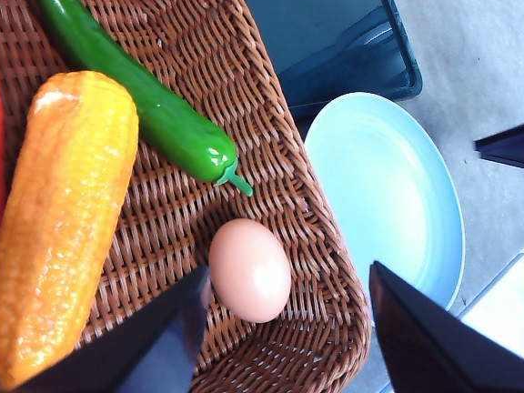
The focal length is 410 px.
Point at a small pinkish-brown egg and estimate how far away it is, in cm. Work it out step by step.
Pixel: (250, 269)
Endpoints: (250, 219), (250, 322)
Apparent size = 322 - 219 = 103 px
Physical size ≈ 5.6 cm
Distance = focal length × physical size / apparent size = 410 × 5.6 / 103 = 22.3 cm
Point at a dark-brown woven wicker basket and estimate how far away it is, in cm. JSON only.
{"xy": [301, 210], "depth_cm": 24.8}
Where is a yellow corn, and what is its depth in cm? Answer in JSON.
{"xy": [61, 220], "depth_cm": 16.8}
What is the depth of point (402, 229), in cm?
38.7
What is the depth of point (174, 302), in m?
0.099
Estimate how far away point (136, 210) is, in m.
0.230
